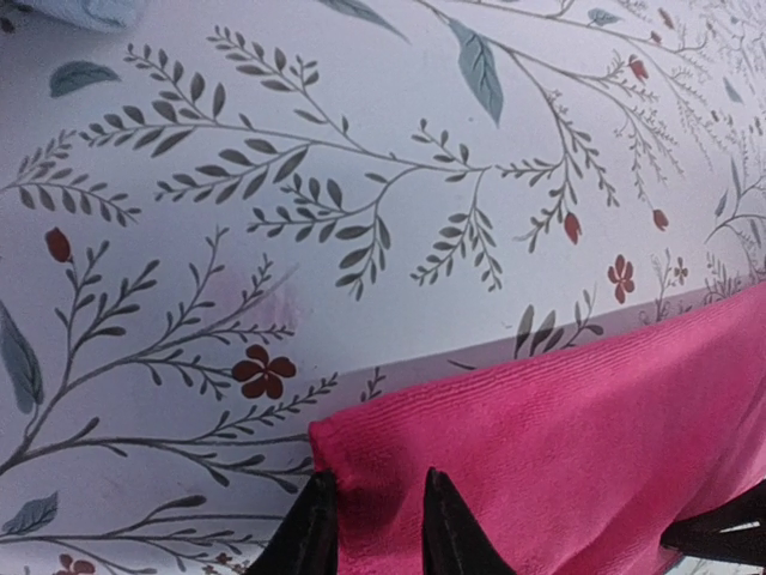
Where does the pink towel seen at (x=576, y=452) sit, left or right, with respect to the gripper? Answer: Easy: right.
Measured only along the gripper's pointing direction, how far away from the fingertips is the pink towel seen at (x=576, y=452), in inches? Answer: 0.7 in from the fingertips.
